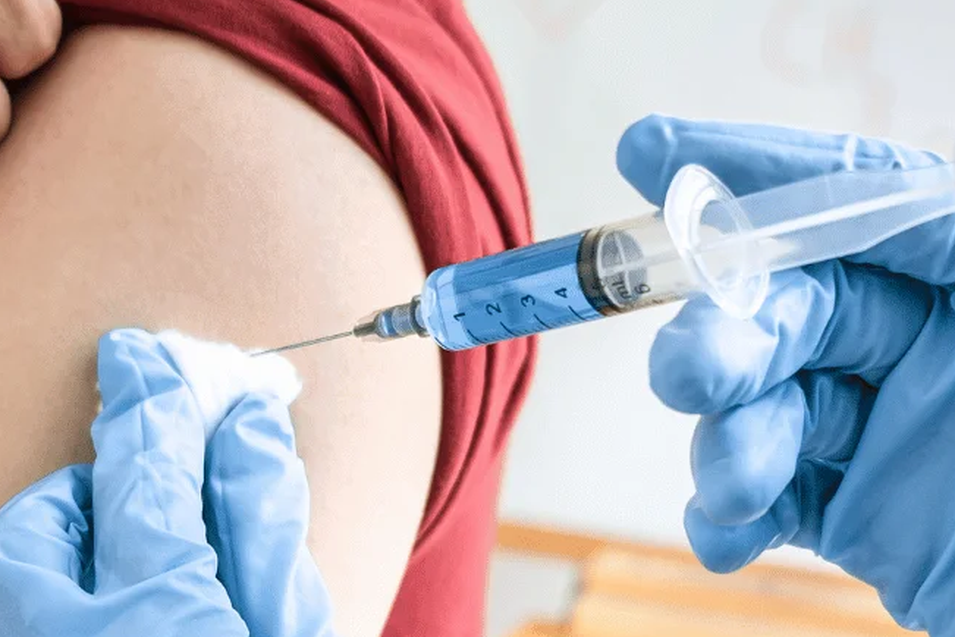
Q1. distance camera point <401, 184>
Measure in meters. Roughly is fine.
A1. 0.45 m

Q2. Estimate the camera's range to the syringe barrel. Measure in meters. Roughly is fine.
A2. 0.43 m

Q3. Is the gap between the camera and point <395, 512> smaller than 0.18 m? (Y/N)
A3. N

Q4. What is the distance between the camera and the syringe at pixel <677, 253>? Measure in meters. Roughly is fine.
A4. 0.42 m

Q5. How far into the scene is point <294, 523>, counting from the camera? Measure in meters. Roughly is fine.
A5. 0.43 m

Q6. what is distance of point <282, 420> to the camera
Measure in meters. Roughly is fine.
A6. 0.43 m

